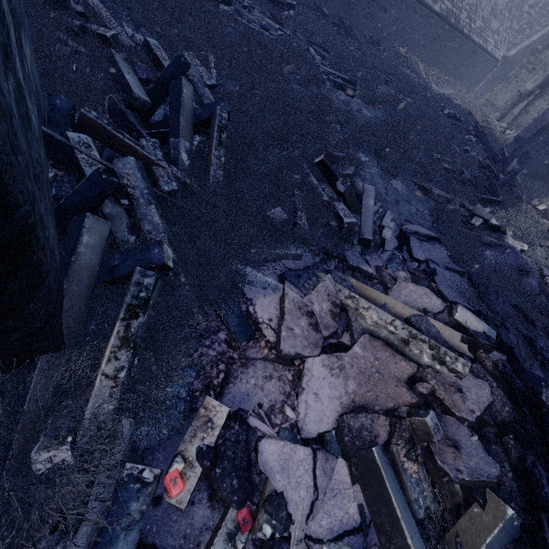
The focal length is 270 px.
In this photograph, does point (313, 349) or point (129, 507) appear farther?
point (313, 349)

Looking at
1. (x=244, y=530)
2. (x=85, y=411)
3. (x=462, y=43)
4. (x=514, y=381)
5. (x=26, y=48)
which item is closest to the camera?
(x=85, y=411)

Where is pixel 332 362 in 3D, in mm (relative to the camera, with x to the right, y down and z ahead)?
(578, 878, 2742)

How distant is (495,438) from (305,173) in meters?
4.03

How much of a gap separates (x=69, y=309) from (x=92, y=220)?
0.67m

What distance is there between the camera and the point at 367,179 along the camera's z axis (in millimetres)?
5820

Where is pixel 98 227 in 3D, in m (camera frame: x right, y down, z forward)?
(-1.34, -0.35, 2.08)

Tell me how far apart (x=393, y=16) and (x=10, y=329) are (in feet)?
77.2

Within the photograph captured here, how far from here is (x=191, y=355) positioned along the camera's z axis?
7.48 feet

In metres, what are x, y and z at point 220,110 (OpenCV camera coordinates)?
(-0.73, -2.20, 3.68)

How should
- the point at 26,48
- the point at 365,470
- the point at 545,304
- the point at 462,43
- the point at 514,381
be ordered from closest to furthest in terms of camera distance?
the point at 365,470 → the point at 26,48 → the point at 514,381 → the point at 545,304 → the point at 462,43

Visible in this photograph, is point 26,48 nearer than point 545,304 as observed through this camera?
Yes

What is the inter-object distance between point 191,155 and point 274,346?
8.48ft

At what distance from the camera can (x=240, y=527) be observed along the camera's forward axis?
6.00 feet

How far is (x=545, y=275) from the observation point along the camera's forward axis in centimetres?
550

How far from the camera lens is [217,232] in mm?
2949

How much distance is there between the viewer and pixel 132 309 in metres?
1.92

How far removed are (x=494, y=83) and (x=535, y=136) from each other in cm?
2198

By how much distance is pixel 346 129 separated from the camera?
6.23 m

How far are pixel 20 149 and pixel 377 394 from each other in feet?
9.72

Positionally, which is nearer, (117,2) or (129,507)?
(129,507)

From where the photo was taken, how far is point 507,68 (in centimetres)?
2520

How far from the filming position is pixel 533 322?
169 inches
